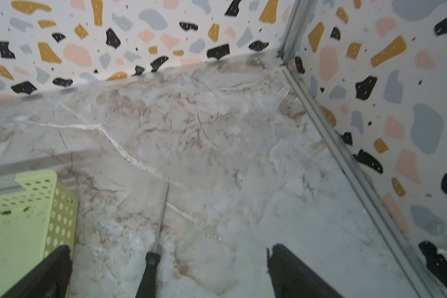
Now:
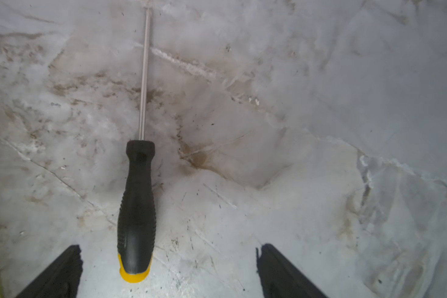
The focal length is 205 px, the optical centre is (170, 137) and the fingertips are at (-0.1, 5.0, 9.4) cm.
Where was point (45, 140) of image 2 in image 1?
[107, 245]
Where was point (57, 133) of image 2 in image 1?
[113, 242]
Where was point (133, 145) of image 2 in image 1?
[149, 255]
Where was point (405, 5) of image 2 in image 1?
[304, 191]
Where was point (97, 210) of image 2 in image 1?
[124, 293]
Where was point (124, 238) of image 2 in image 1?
out of view
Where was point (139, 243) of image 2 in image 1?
out of view
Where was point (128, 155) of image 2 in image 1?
[146, 260]
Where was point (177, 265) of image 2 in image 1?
out of view
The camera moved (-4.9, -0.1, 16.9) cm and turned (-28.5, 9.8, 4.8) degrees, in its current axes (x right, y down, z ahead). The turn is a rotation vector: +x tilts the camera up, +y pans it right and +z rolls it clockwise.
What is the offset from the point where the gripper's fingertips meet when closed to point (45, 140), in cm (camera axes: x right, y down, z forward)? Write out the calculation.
Match in image 1: (107, 245)
Lens distortion: small, but non-square pixels can throw off triangulation
Depth ≈ 15.8 cm
Right of the camera = (x - centre x) × depth / focal length = (45 - 170) × 15.8 / 205 = -9.6 cm
Down from the camera = (y - centre y) × depth / focal length = (140 - 137) × 15.8 / 205 = 0.2 cm
Offset = (right, down, depth) - fingertips = (-9.6, 0.2, 15.8) - (-0.1, 5.0, 9.4) = (-9.5, -4.8, 6.4) cm
Would the fingertips close on that exact spot? no
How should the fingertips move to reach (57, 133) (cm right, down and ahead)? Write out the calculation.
Match in image 1: (113, 242)
Lens distortion: small, but non-square pixels can throw off triangulation
Depth ≈ 15.8 cm
Right of the camera = (x - centre x) × depth / focal length = (57 - 170) × 15.8 / 205 = -8.7 cm
Down from the camera = (y - centre y) × depth / focal length = (133 - 137) × 15.8 / 205 = -0.3 cm
Offset = (right, down, depth) - fingertips = (-8.7, -0.3, 15.8) - (-0.1, 5.0, 9.4) = (-8.6, -5.3, 6.4) cm
Would the fingertips close on that exact spot? no
